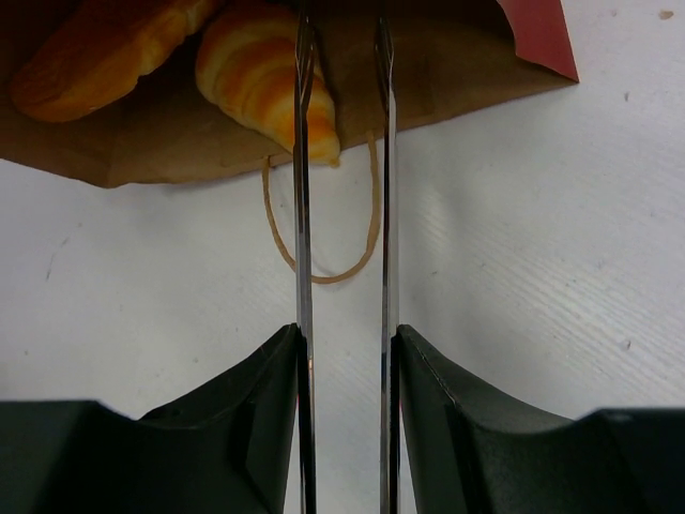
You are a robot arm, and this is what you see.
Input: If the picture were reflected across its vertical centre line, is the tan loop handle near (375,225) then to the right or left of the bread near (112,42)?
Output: Left
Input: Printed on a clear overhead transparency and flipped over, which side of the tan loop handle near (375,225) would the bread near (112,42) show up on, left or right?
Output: Right
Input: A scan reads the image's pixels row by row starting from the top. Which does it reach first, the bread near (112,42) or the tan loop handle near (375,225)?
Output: The bread
